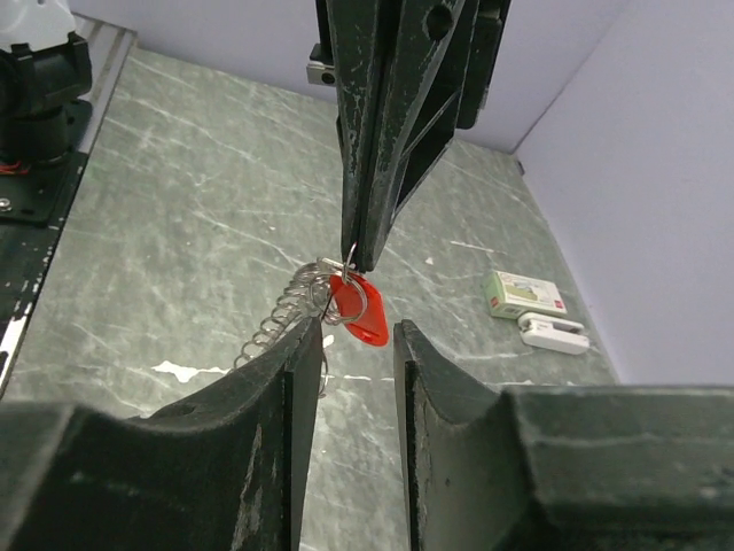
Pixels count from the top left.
<question>What is the distance between the camera and the spot at (354, 499) (cm)? Tell me briefly.</question>
<answer>Its depth is about 40.6 cm.</answer>
<question>How far does the spot at (325, 338) lie from the point of view of this shot (cm)? Tell me briefly.</question>
<answer>49.5 cm or so.</answer>
<question>what depth is the spot at (582, 356) at
Give it in cm. Tell me briefly.</question>
<answer>I'd say 64.7 cm.</answer>
<question>Quick one: depth of the spot at (406, 303) (cm)? Tell me briefly.</question>
<answer>Its depth is about 57.3 cm.</answer>
<question>Which is the more faraway one, the spot at (109, 313) or the spot at (479, 324)? Tell me briefly.</question>
<answer>The spot at (479, 324) is deeper.</answer>
<question>Distance between the spot at (325, 338) and the spot at (109, 313) please
Give it in cm. Tell me briefly.</question>
<answer>The distance is about 21.1 cm.</answer>
<question>Camera distance of the spot at (16, 257) (cm)? Tell me briefly.</question>
<answer>I'd say 41.2 cm.</answer>
